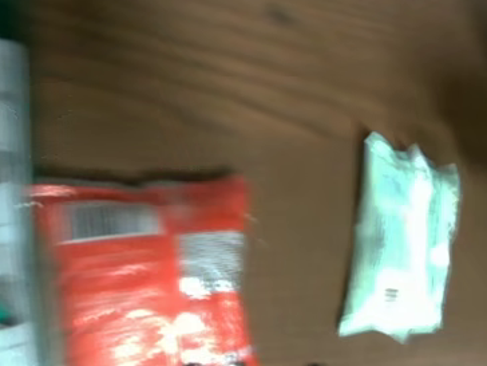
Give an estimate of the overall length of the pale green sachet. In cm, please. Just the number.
13.8
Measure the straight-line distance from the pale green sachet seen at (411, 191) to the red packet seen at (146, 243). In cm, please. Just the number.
18.7
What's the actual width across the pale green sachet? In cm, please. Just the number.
6.9
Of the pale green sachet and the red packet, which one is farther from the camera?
pale green sachet
